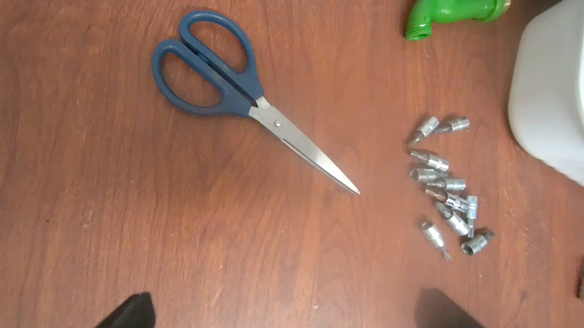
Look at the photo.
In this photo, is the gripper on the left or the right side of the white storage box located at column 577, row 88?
left
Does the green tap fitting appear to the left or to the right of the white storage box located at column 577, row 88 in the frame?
left
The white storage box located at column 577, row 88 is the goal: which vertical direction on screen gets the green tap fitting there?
down
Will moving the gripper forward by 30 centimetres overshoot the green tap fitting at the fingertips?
yes
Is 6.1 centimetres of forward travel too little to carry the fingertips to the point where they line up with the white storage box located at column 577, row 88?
yes
